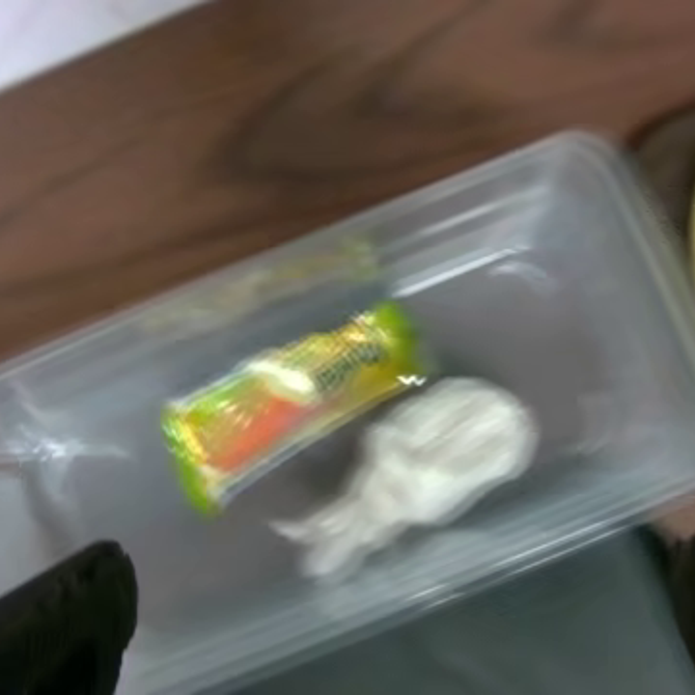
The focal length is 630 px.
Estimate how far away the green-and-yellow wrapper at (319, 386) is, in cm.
31.2
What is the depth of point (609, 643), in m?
0.29
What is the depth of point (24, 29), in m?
0.33
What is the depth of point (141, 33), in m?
0.36
